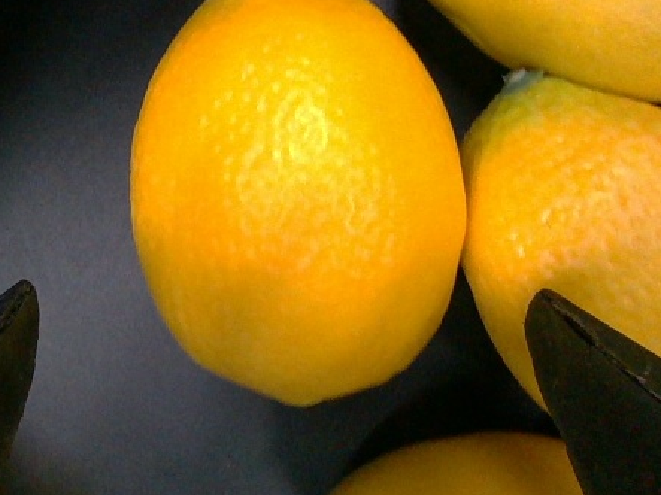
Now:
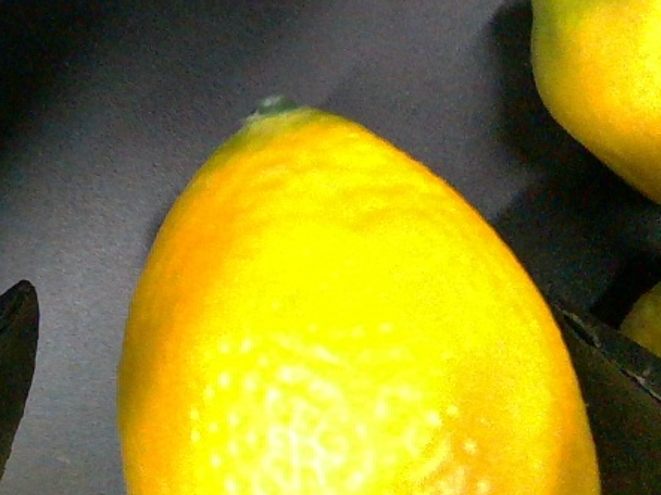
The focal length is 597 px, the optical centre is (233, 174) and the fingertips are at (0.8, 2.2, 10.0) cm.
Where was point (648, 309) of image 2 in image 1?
[473, 126]
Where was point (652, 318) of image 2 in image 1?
[474, 130]
